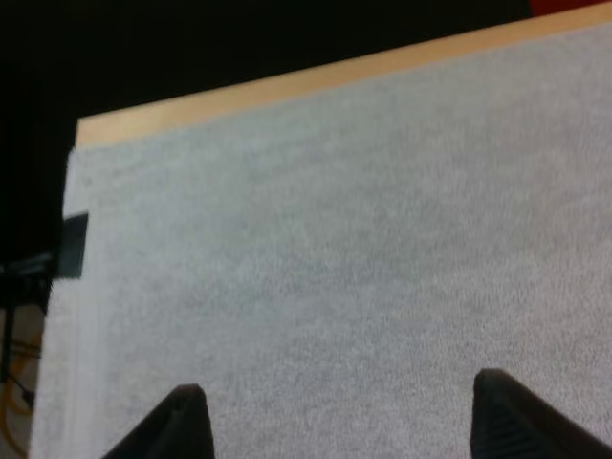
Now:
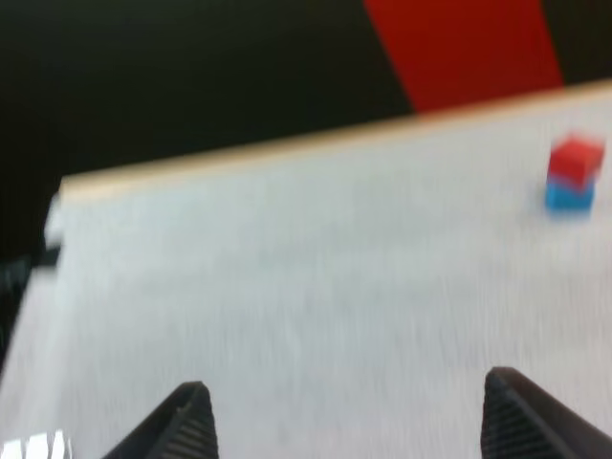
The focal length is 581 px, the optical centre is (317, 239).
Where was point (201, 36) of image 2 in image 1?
out of view
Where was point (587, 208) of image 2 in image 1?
out of view
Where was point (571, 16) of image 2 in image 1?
out of view
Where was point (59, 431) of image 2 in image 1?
out of view
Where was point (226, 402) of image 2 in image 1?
out of view
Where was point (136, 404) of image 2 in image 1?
out of view
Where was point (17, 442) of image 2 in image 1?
out of view
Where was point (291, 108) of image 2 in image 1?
out of view
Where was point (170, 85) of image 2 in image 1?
out of view
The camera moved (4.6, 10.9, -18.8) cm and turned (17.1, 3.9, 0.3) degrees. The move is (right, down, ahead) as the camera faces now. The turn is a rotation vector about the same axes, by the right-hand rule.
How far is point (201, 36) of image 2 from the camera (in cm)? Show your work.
In image 1: out of view, so can't triangulate
Depth by eye ~ 84.4 cm
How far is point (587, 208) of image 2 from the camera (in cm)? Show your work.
In image 1: out of view, so can't triangulate
Depth by eye ~ 63.1 cm
